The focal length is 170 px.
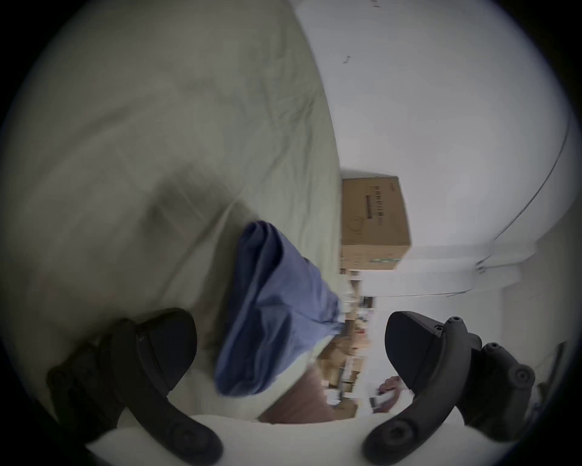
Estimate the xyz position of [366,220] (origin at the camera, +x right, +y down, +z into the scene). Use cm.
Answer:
(52.1, -9.5, 112.3)

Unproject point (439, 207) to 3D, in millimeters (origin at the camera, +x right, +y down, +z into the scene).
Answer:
(1523, -275, 1333)

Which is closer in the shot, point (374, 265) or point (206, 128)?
point (206, 128)

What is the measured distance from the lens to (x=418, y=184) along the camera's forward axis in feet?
3.909

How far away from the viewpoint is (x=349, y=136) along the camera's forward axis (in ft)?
3.227

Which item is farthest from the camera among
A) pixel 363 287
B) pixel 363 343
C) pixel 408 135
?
pixel 363 287

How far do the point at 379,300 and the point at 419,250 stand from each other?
1.331 metres

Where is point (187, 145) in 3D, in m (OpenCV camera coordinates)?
(-0.053, -0.045, 0.071)

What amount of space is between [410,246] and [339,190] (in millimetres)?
597

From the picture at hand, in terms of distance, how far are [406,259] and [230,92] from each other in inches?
112.60

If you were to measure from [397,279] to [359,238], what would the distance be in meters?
2.656

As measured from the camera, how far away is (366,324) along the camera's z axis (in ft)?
9.260

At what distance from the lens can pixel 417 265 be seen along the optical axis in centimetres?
241.0

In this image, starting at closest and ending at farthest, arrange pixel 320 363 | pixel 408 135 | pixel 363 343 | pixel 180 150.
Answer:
pixel 180 150
pixel 408 135
pixel 320 363
pixel 363 343

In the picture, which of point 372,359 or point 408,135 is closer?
point 408,135

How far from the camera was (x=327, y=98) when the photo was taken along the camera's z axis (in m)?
0.774

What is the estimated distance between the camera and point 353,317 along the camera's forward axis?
1859mm

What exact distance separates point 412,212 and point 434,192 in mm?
362

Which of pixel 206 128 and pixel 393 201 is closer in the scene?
pixel 206 128

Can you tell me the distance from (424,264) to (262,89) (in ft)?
10.531

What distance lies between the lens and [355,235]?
109.8 centimetres

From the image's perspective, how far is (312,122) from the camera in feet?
1.125

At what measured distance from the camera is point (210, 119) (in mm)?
82
